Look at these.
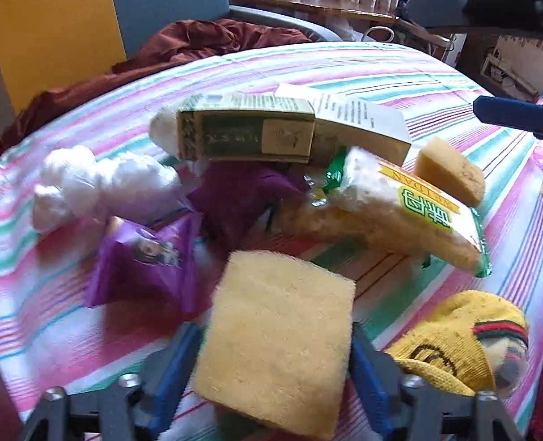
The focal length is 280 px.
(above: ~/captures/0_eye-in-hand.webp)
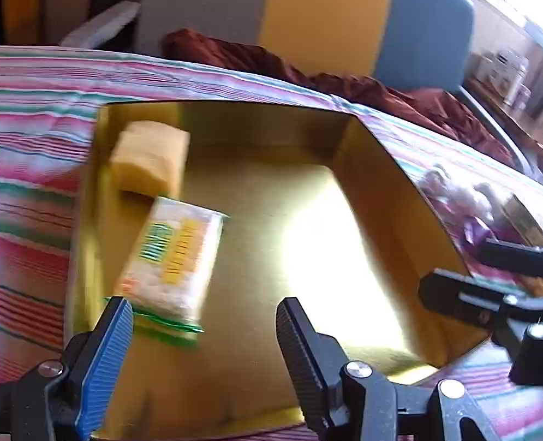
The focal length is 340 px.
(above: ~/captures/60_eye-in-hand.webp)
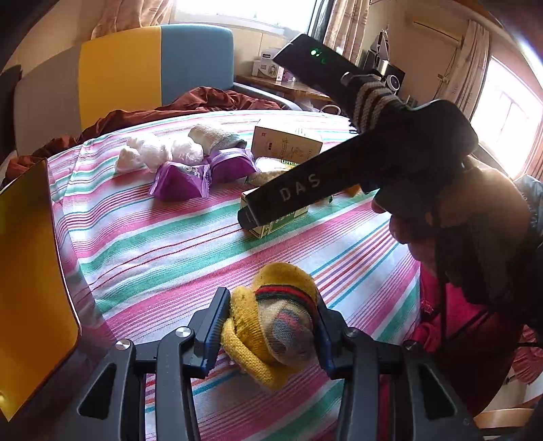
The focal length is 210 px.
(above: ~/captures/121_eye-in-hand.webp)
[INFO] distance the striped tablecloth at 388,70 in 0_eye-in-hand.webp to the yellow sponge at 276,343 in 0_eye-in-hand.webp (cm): 46
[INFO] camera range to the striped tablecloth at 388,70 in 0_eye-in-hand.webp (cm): 38
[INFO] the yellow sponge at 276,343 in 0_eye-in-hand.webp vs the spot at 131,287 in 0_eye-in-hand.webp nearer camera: yellow sponge at 276,343 in 0_eye-in-hand.webp
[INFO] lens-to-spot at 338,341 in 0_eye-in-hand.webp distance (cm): 9
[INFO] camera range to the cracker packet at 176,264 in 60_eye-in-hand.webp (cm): 20
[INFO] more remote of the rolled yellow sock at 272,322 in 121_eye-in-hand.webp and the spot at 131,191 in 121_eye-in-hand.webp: spot at 131,191 in 121_eye-in-hand.webp
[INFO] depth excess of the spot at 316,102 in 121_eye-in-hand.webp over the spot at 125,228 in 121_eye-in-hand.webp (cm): 88
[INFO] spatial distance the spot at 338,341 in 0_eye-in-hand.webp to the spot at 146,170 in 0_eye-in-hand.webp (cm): 14
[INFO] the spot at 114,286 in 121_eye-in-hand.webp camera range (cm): 12
